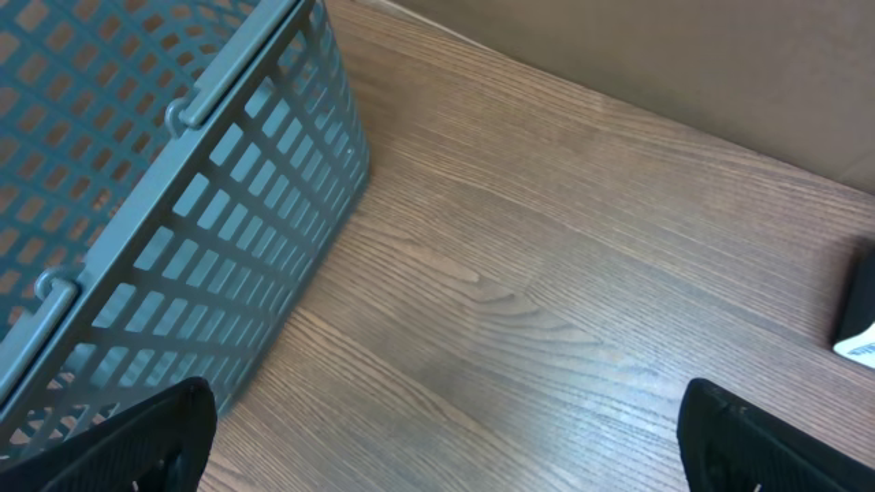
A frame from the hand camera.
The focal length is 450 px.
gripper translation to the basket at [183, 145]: Left 12.9 centimetres, up 2.0 centimetres, forward 15.2 centimetres
